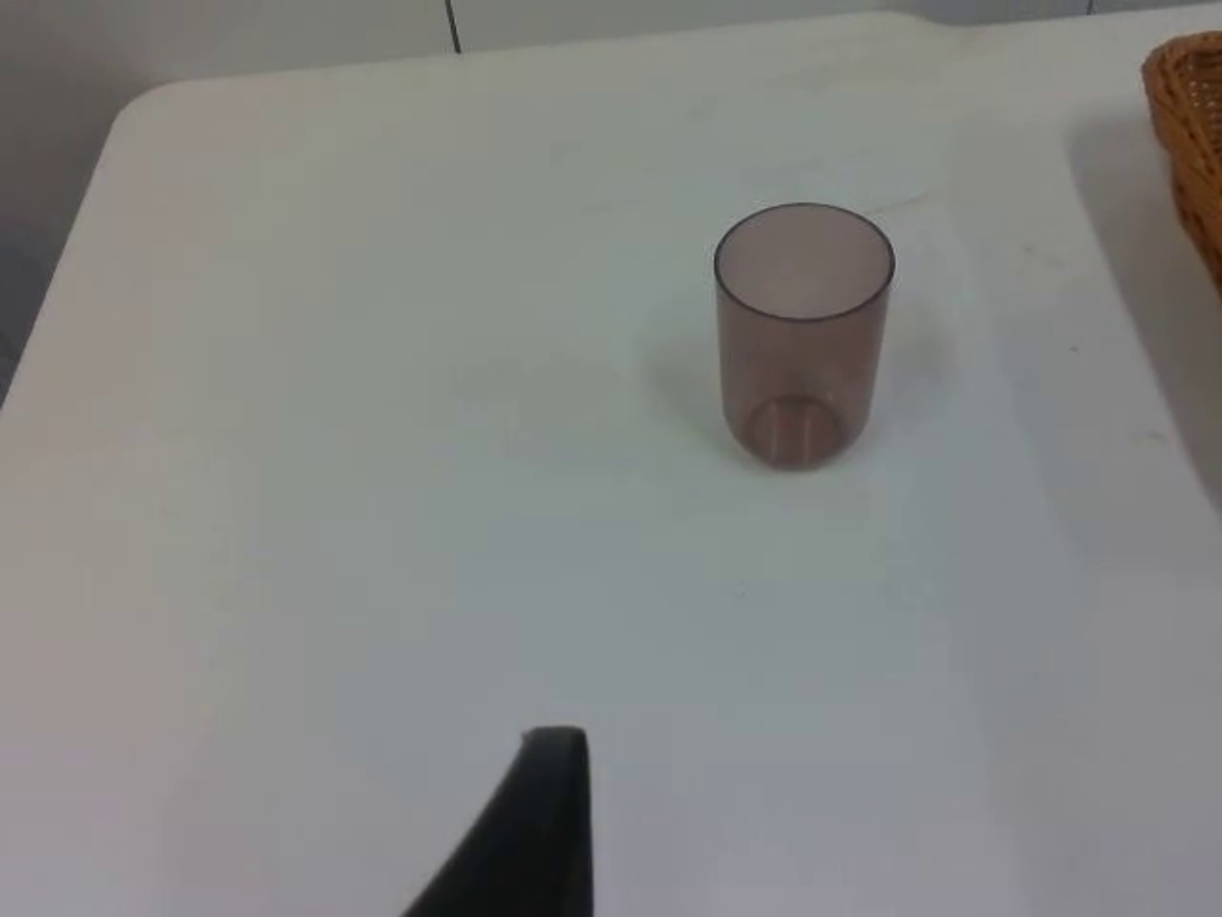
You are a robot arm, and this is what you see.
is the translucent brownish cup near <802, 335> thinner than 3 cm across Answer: No
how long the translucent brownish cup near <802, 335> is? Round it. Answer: ~11 cm
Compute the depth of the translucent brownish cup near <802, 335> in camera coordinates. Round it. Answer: ~43 cm
